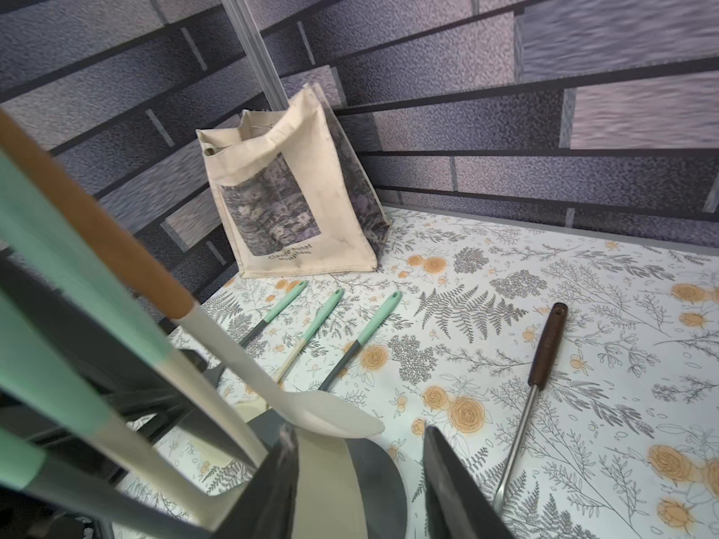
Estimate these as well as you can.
Tell me the gap between the fingertips and the brown wooden-handled spatula near <554, 328>. Answer in cm. Answer in JSON. -> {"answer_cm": 37.3}
